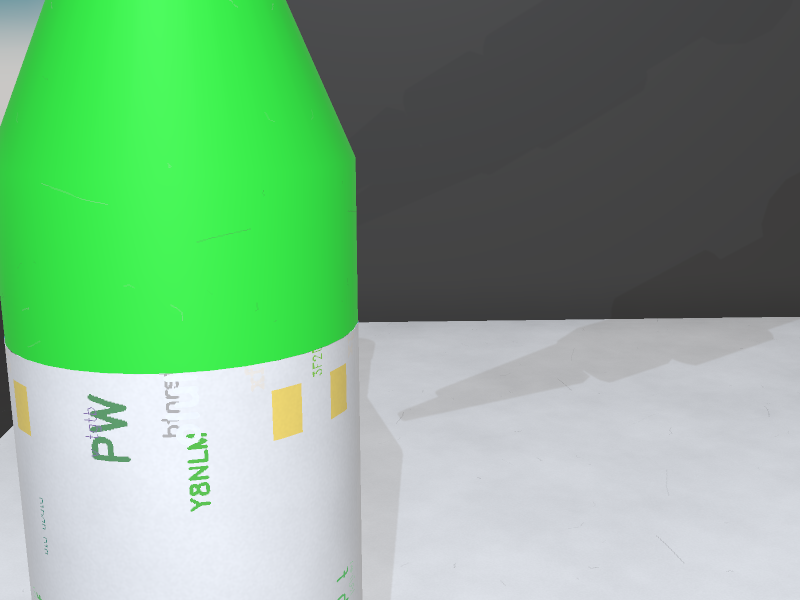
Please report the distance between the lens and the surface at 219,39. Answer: 17.4 cm
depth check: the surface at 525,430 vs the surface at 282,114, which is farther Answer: The surface at 525,430
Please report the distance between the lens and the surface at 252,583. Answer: 18.8 cm
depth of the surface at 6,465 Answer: 50.7 cm
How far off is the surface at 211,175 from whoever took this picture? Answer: 16.8 cm
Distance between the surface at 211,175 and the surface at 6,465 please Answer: 39.8 cm
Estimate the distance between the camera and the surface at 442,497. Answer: 46.6 cm
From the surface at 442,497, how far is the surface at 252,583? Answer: 28.5 cm
